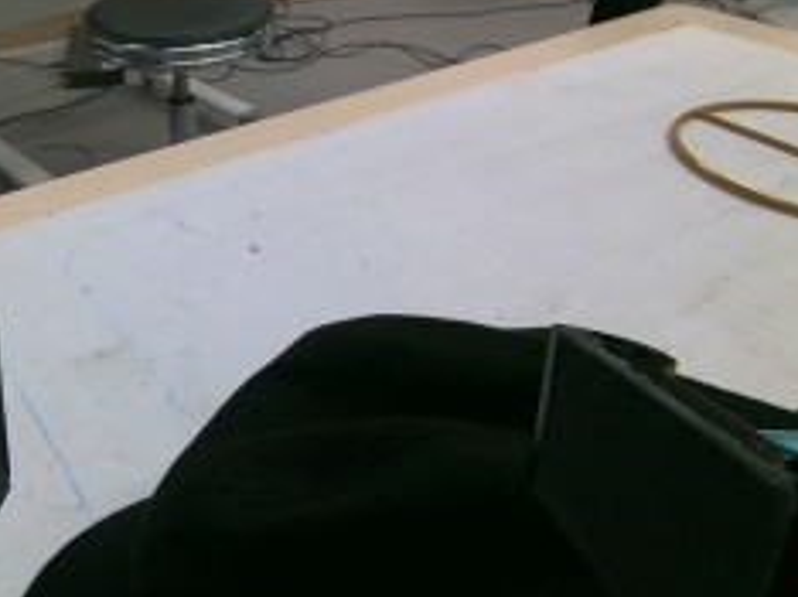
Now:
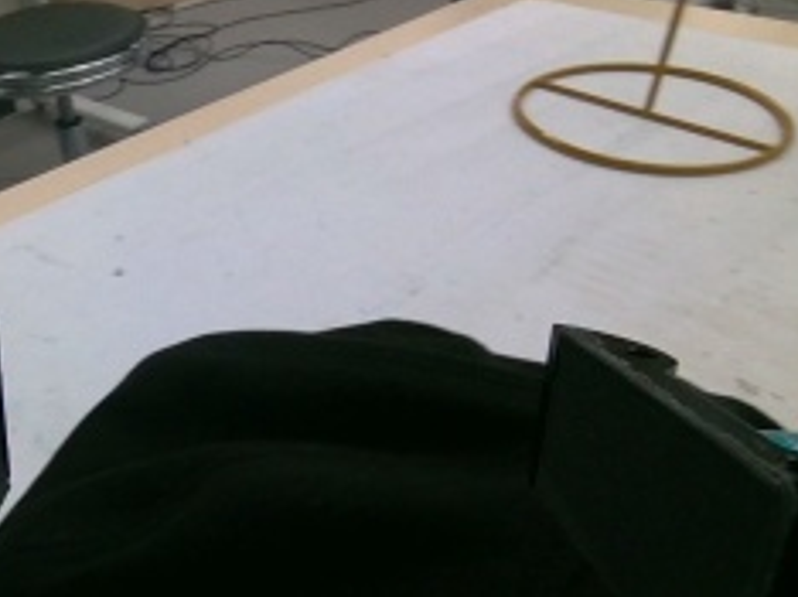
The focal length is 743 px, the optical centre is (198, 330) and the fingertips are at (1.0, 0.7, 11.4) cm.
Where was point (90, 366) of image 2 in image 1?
[223, 334]
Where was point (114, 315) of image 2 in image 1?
[249, 288]
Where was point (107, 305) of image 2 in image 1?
[243, 278]
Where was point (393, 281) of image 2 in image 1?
[534, 294]
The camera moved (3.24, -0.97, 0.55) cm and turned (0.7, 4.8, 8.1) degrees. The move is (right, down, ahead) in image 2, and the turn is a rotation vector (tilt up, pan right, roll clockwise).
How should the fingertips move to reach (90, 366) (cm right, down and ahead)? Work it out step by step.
Same point in image 1: (223, 334)
Lens distortion: small
Corrected for the turn = (223, 334) rotated by (-0.7, -4.8, -8.1) degrees = (162, 344)
Parallax in x = 162 - 90 = 72 px
Pixels from centre = 162 - 198 = -36 px
Depth = (focal length * move right - pixels from centre * move ahead) / parallax = (743 * 3.24 - (-36) * 0.55) / 72 = (2407.32 - (-19.8)) / 72 = 2427.12 / 72 = 33.7 cm
Right of the camera = (x - centre x) * depth / focal length = (90 - 198) * 33.7 / 743 = -4.9 cm
Down from the camera = (y - centre y) * depth / focal length = (366 - 330) * 33.7 / 743 = 1.6 cm
From the fingertips = (right, down, depth) - fingertips = (-4.9, 1.6, 33.7) - (1.0, 0.7, 11.4) = (-5.9, 0.9, 22.3) cm
Between the fingers? no
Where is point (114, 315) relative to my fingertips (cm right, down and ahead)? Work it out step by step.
Same point in image 1: (249, 288)
Lens distortion: small
Corrected for the turn = (249, 288) rotated by (-0.7, -4.8, -8.1) degrees = (181, 295)
Parallax in x = 181 - 114 = 67 px
Pixels from centre = 181 - 198 = -17 px
Depth = (focal length * move right - pixels from centre * move ahead) / parallax = (743 * 3.24 - (-17) * 0.55) / 67 = (2407.32 - (-9.35)) / 67 = 2416.67 / 67 = 36.1 cm
Right of the camera = (x - centre x) * depth / focal length = (114 - 198) * 36.1 / 743 = -4.1 cm
Down from the camera = (y - centre y) * depth / focal length = (315 - 330) * 36.1 / 743 = -0.7 cm
From the fingertips = (right, down, depth) - fingertips = (-4.1, -0.7, 36.1) - (1.0, 0.7, 11.4) = (-5.1, -1.4, 24.7) cm
Between the fingers? no
